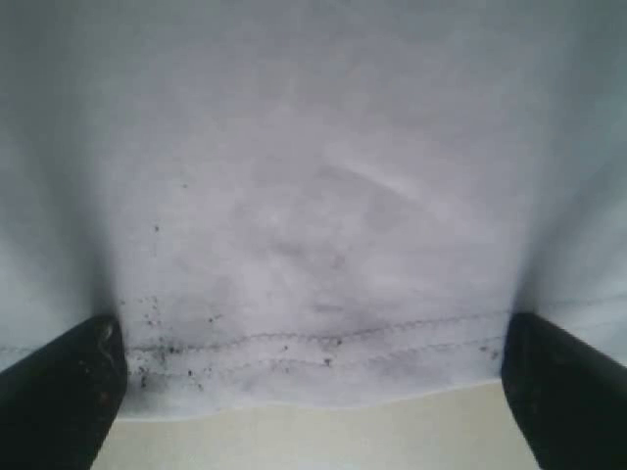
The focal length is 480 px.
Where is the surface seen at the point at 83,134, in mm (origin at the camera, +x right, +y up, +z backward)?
(-50, 18, -107)

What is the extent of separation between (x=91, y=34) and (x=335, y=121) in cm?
5.3

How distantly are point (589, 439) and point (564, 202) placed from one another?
2.03 inches

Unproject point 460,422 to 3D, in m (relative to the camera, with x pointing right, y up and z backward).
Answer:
(0.041, -0.056, -0.133)

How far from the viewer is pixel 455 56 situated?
0.104 meters

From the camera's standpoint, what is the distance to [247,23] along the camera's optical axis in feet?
0.332

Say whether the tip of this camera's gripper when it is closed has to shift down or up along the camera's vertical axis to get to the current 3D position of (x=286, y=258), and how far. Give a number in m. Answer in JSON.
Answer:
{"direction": "up", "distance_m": 0.024}

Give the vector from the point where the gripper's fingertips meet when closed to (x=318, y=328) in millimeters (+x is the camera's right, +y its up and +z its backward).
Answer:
(0, 5, -4)

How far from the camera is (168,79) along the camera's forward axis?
0.342 feet

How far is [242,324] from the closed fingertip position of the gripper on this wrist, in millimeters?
21

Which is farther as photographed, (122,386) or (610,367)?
(122,386)

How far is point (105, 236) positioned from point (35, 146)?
25 millimetres

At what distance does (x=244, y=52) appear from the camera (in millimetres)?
103

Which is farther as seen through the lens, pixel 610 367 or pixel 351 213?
pixel 351 213

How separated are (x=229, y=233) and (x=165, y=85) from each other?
0.119ft

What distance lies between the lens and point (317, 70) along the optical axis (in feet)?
0.342

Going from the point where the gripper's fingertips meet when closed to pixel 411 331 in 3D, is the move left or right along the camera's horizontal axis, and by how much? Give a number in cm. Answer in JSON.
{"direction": "right", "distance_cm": 2.4}

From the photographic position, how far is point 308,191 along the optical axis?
0.113 meters

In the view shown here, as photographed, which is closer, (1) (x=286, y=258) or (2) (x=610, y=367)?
(2) (x=610, y=367)

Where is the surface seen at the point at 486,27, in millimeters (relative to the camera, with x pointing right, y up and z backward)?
(36, 40, -102)

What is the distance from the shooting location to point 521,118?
108 millimetres

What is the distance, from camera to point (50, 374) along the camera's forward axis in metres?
0.089

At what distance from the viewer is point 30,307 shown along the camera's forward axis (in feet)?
0.393

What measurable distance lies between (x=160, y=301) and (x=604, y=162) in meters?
0.110

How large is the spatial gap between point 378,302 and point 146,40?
80 mm
